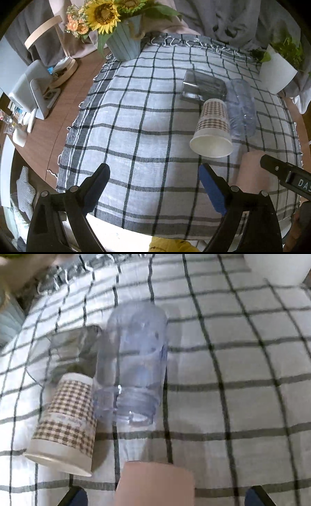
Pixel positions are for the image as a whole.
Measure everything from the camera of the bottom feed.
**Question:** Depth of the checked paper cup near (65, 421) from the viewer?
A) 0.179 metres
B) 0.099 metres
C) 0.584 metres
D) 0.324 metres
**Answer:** A

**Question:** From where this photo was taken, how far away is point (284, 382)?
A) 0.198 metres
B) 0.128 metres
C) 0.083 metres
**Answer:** A

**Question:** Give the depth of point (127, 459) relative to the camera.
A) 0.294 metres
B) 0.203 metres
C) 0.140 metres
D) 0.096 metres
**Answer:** B

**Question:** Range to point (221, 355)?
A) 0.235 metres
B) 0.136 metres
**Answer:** A

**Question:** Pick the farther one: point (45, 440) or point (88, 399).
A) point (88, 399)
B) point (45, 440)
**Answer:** A

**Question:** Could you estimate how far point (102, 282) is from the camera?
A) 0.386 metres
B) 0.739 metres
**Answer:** A

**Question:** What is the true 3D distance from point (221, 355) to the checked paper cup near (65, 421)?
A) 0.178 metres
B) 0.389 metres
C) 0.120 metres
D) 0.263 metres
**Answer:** A

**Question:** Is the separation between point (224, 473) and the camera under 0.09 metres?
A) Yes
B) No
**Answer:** B

